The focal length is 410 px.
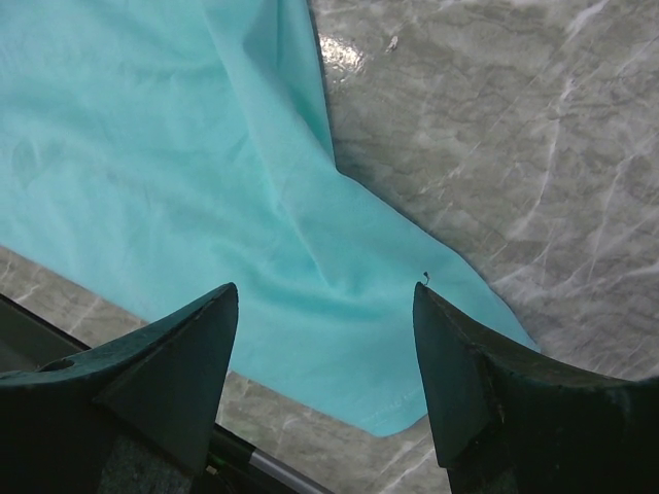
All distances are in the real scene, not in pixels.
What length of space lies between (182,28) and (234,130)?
68 mm

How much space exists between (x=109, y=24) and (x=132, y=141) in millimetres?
72

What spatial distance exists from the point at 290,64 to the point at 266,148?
0.047 metres

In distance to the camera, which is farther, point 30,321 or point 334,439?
point 30,321

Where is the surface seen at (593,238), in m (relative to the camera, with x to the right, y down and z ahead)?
(0.135, -0.004, 0.211)

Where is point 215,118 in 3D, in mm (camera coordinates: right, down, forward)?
(-73, -76, 243)

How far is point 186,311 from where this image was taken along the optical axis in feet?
0.376

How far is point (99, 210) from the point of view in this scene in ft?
0.921

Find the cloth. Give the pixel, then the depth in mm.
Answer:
[153, 154], 260 mm

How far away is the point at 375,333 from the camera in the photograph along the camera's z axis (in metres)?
0.238

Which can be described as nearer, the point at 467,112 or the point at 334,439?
the point at 467,112

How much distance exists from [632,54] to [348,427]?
0.264m

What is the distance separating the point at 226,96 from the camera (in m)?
0.237

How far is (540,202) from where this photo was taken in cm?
21.4

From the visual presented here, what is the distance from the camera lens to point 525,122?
207 mm

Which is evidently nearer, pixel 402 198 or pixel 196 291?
pixel 402 198

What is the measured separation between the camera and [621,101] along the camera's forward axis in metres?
0.196

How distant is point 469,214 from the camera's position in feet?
0.733
